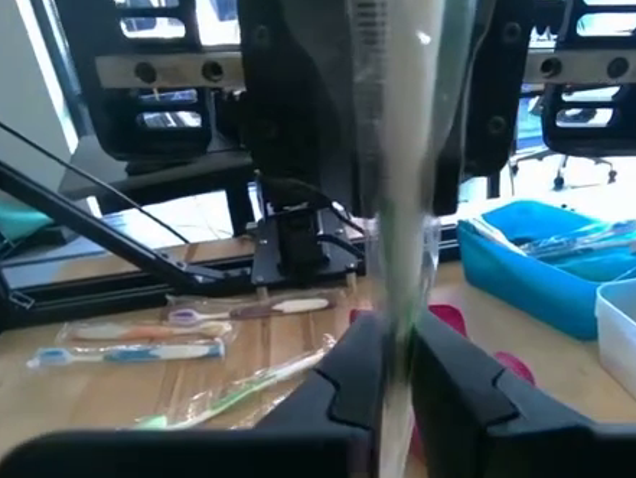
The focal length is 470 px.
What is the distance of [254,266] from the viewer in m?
0.581

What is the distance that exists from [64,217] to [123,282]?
11.4cm

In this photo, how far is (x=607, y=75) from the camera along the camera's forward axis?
0.456 ft

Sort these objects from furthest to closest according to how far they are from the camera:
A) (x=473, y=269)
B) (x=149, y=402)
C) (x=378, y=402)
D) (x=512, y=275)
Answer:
(x=473, y=269), (x=512, y=275), (x=149, y=402), (x=378, y=402)

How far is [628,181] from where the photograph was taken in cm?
293.7

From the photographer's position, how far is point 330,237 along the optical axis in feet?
1.882

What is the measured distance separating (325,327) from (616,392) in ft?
0.878

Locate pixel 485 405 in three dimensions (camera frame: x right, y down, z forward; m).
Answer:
(0.023, 0.023, 0.062)

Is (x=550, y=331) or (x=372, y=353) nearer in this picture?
(x=372, y=353)

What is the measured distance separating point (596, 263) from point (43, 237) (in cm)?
350.7

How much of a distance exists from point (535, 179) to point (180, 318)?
319.8 centimetres

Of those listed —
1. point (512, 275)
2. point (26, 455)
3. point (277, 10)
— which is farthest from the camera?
point (512, 275)

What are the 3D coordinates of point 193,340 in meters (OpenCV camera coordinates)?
(-0.126, 0.104, 0.489)

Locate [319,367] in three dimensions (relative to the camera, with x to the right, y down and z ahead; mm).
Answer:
(0, 21, 75)

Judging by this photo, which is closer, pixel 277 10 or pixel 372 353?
pixel 372 353

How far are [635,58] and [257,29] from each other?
113 millimetres

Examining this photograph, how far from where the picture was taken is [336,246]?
59.2 cm

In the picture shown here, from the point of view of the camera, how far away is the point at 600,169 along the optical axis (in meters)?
3.170

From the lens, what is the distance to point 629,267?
424mm

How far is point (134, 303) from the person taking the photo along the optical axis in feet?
1.851

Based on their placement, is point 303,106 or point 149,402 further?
point 149,402

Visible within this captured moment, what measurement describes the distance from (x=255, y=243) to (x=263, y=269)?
74mm

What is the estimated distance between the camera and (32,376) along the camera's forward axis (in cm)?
47.5
